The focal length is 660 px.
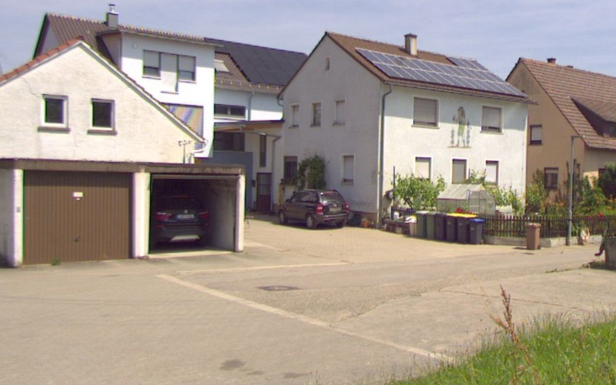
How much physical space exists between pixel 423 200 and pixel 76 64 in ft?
50.7

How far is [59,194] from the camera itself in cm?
1745

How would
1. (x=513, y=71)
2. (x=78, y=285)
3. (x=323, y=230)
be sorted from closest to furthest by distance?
1. (x=78, y=285)
2. (x=323, y=230)
3. (x=513, y=71)

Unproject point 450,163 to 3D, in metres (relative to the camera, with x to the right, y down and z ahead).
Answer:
(7.21, -1.39, 32.70)

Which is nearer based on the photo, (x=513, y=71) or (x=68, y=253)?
(x=68, y=253)

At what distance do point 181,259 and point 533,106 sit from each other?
3085 cm

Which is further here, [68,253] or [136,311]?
[68,253]

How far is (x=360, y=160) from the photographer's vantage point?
31.4 meters

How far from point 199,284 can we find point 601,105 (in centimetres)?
3612

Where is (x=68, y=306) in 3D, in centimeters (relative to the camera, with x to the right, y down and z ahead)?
(-389, 181, 1162)

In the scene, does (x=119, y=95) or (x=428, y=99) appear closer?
(x=119, y=95)

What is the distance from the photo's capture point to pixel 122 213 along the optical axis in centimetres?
1827

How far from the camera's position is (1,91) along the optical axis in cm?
2215

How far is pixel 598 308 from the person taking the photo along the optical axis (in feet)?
34.8

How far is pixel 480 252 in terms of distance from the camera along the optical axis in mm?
21975

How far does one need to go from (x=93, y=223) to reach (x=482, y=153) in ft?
71.6

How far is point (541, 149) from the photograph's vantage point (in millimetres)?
41754

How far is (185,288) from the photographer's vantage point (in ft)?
45.1

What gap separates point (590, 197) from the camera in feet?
107

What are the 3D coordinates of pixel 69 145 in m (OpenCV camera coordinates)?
(-7.74, -1.48, 23.26)

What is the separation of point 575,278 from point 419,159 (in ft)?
56.6

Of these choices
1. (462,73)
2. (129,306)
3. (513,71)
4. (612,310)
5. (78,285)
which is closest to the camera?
(612,310)

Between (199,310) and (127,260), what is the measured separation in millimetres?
7245
